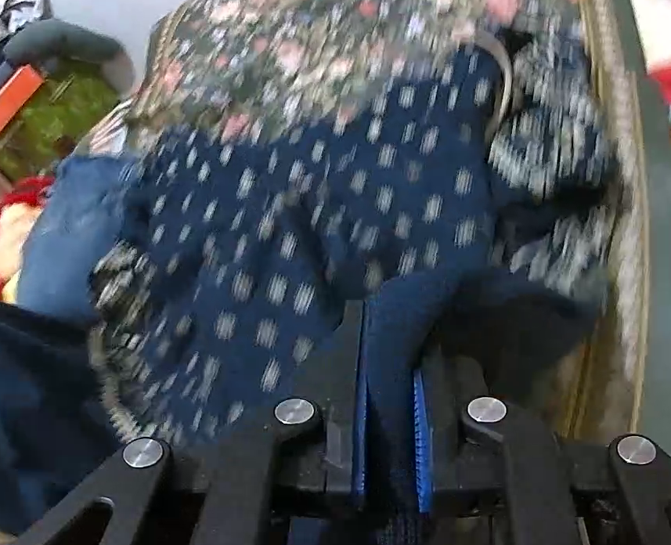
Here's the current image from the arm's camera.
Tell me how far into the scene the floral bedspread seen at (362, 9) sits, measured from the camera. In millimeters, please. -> around 541 mm
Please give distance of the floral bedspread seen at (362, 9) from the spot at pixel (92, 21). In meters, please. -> around 1.540 m
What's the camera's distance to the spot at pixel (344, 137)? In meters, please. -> around 0.341 m
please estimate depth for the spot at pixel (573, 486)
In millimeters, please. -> around 64 mm
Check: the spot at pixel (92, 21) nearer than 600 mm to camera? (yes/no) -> no
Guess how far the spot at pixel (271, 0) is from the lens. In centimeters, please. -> around 67.7 cm
